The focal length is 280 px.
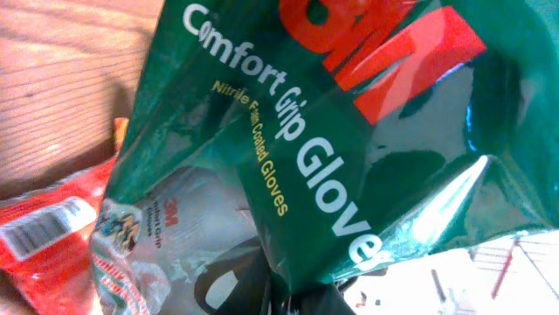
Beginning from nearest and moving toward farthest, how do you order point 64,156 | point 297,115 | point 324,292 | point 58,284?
1. point 324,292
2. point 297,115
3. point 58,284
4. point 64,156

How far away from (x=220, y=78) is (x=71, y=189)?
0.518ft

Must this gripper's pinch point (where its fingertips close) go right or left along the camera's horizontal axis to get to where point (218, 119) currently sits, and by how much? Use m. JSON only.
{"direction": "left", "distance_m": 0.022}

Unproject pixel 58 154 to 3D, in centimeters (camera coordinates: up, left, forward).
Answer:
(0.2, 15.8, 19.8)

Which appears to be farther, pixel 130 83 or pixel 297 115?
pixel 130 83

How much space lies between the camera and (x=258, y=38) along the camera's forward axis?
3.59 inches

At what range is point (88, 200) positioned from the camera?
191 millimetres

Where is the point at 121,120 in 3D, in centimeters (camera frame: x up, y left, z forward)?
(3.3, 14.0, 24.7)

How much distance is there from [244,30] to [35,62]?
0.171m

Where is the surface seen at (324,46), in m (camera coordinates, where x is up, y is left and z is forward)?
(0.032, -0.012, 0.083)

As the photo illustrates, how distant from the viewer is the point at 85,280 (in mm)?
184

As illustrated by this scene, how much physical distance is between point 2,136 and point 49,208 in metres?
0.049

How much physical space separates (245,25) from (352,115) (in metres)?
0.046

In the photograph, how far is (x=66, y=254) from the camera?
6.76 inches

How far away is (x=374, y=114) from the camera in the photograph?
75mm

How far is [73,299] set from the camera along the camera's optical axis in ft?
0.592

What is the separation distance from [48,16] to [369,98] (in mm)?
223

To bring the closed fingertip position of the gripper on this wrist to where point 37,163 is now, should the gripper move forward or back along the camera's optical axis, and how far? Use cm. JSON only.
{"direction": "forward", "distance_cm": 8.9}

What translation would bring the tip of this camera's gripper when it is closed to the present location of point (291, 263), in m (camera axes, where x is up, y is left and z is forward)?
(0.005, -0.004, -0.019)

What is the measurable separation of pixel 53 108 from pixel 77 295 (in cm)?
12.5

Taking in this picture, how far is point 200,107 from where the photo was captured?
10.4 cm

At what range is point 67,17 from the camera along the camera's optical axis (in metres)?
0.198

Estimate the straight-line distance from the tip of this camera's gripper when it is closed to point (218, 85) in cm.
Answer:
6.3

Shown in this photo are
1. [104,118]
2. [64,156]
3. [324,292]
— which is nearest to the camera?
[324,292]

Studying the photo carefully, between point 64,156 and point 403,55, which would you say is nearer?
point 403,55

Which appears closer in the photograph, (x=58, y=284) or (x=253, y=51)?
(x=253, y=51)

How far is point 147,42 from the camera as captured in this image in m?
0.284
